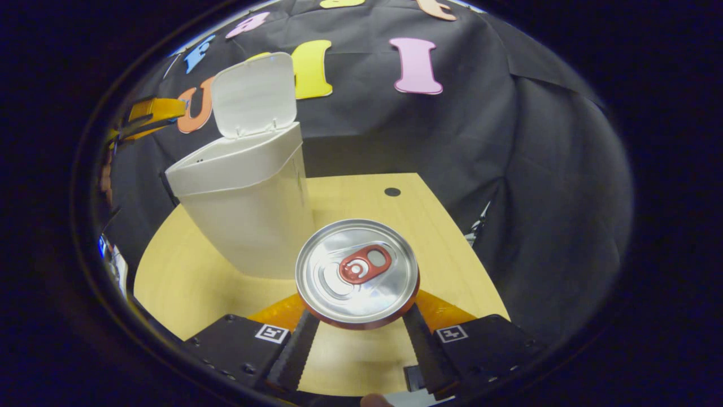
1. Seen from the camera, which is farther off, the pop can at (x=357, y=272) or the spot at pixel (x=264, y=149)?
The spot at pixel (x=264, y=149)
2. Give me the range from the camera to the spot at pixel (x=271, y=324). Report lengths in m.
Roughly 0.072 meters
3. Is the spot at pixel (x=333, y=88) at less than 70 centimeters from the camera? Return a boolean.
True
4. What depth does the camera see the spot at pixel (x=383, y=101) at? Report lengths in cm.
Roughly 49.2 centimeters
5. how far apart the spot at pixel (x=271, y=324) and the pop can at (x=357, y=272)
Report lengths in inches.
Roughly 2.5 inches
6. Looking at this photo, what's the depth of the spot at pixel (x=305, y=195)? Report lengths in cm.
Roughly 36.7 centimeters
